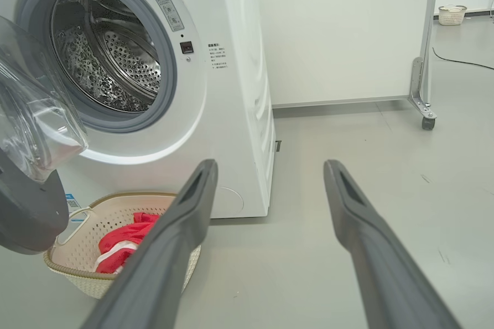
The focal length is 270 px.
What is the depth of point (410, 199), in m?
0.661
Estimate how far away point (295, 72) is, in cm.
102.0
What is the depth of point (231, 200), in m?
0.621
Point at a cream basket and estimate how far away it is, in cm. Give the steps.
Location: (72, 255)
Edge pixels: (68, 279), (132, 193)
Size in pixels = sqrt((132 - 68)**2 + (279 - 193)**2) = 107 px
Physical size ~ 20.8 cm
Depth = focal length * physical size / size in pixels = 270 * 20.8 / 107 = 52.5 cm
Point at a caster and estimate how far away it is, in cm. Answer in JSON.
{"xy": [428, 121], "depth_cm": 90.2}
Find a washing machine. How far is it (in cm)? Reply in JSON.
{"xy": [135, 4], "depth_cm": 42.8}
